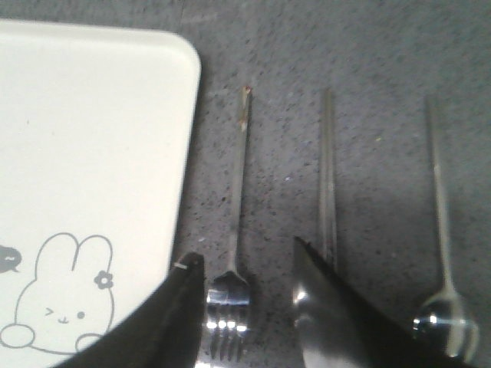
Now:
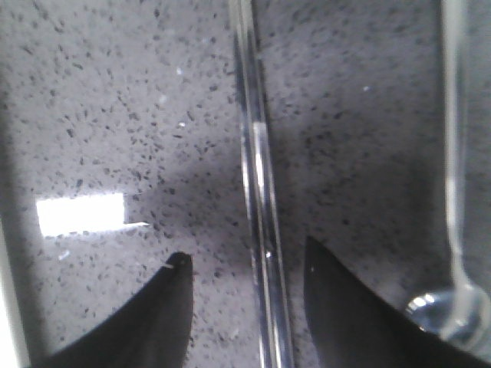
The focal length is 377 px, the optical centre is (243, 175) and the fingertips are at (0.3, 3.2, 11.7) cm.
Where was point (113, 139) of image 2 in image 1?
[248, 180]
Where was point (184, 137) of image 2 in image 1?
[286, 185]
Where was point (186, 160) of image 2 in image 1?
[285, 198]
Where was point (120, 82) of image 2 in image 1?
[258, 153]
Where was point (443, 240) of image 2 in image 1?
[440, 271]
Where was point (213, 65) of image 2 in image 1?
[308, 153]
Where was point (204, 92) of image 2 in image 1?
[301, 165]
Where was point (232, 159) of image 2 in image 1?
[311, 201]
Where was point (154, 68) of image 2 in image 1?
[277, 150]
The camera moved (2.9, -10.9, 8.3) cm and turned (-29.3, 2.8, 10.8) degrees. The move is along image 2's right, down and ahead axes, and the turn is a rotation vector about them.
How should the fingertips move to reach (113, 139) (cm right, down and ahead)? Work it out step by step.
Match in image 1: (248, 180)
Lens distortion: small
Corrected for the turn = (248, 180) rotated by (29.3, -2.8, -10.8) degrees = (209, -28)
Parallax in y = -28 - 139 = -167 px
Pixels from centre = -28 - 175 = -203 px
Depth = (focal length · move down - pixels from centre · move ahead) / parallax = (377 · (-10.9) - (-203) · 8.3) / (-167) = (-4109.3 - (-1684.9)) / (-167) = -2424.4 / (-167) = 14.5 cm
Right of the camera = (x - centre x) · depth / focal length = (113 - 243) · 14.5 / 377 = -5.0 cm
Down from the camera = (y - centre y) · depth / focal length = (139 - 175) · 14.5 / 377 = -1.4 cm
Offset = (right, down, depth) - fingertips = (-5.0, -1.4, 14.5) - (0.3, 3.2, 11.7) = (-5.3, -4.6, 2.8) cm
Between the fingers? no
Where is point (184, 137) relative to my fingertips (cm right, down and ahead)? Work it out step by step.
Match in image 1: (286, 185)
Lens distortion: small
Corrected for the turn = (286, 185) rotated by (29.3, -2.8, -10.8) degrees = (253, -30)
Parallax in y = -30 - 137 = -167 px
Pixels from centre = -30 - 175 = -205 px
Depth = (focal length · move down - pixels from centre · move ahead) / parallax = (377 · (-10.9) - (-205) · 8.3) / (-167) = (-4109.3 - (-1701.5)) / (-167) = -2407.8 / (-167) = 14.4 cm
Right of the camera = (x - centre x) · depth / focal length = (184 - 243) · 14.4 / 377 = -2.3 cm
Down from the camera = (y - centre y) · depth / focal length = (137 - 175) · 14.4 / 377 = -1.5 cm
Offset = (right, down, depth) - fingertips = (-2.3, -1.5, 14.4) - (0.3, 3.2, 11.7) = (-2.6, -4.7, 2.7) cm
Between the fingers? no
